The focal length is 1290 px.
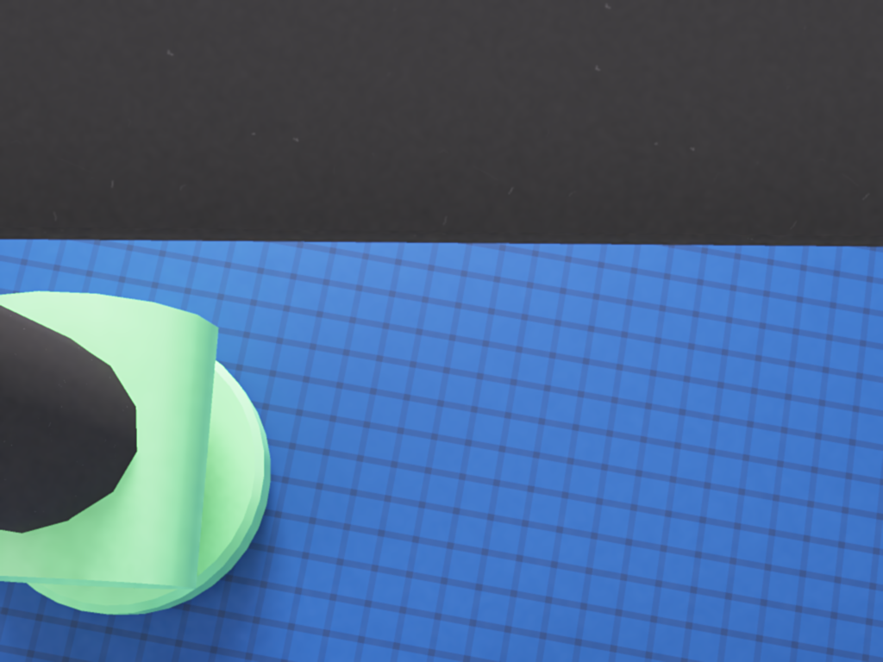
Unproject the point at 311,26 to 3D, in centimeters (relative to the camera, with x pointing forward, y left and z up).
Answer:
(15.3, 1.5, 3.6)

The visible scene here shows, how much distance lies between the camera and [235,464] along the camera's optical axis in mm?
644

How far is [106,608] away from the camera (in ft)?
2.065

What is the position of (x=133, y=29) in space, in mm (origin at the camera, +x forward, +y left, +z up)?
(149, 36, 35)

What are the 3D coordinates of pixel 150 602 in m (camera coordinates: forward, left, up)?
(0.630, 0.142, -0.133)

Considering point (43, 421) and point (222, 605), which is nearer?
point (43, 421)

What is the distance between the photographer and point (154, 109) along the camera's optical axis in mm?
156

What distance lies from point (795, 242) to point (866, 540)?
510 mm

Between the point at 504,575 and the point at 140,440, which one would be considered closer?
the point at 140,440

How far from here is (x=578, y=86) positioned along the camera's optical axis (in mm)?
163

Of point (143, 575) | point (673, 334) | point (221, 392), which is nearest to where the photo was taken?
point (143, 575)

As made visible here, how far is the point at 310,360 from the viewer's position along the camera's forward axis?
69.3 centimetres

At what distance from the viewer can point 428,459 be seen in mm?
681

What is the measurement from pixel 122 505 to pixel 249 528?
0.122 m

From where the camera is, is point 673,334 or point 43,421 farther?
point 673,334

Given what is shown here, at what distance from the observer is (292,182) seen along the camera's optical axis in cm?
16.9

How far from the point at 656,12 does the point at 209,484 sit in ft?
1.694

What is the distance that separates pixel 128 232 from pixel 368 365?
0.512 meters

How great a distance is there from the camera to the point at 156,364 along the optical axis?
550 mm

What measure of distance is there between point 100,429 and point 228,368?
187 mm

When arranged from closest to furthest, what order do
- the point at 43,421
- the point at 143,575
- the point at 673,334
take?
the point at 43,421 → the point at 143,575 → the point at 673,334

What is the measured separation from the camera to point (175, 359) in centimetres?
55.8

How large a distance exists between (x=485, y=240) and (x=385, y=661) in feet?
1.622
